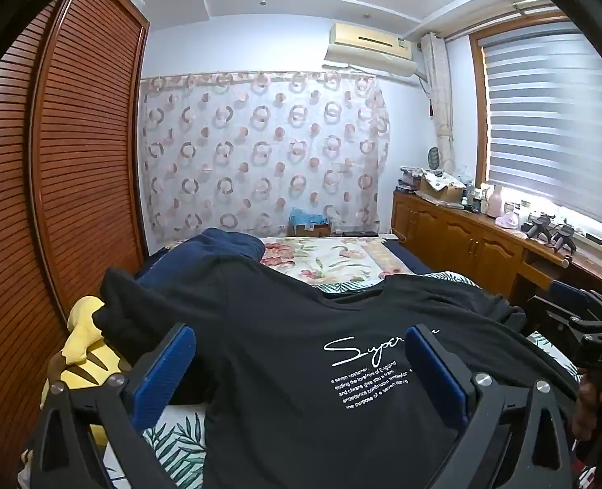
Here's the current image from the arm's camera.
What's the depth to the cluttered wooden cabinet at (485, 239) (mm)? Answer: 1253 millimetres
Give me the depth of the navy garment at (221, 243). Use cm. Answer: 40.3 centimetres
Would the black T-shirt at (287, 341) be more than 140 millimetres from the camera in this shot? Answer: Yes
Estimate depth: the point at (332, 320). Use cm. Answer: 37.9 centimetres
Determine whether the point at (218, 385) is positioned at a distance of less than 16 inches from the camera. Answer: Yes
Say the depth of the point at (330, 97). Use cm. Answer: 195.9 centimetres
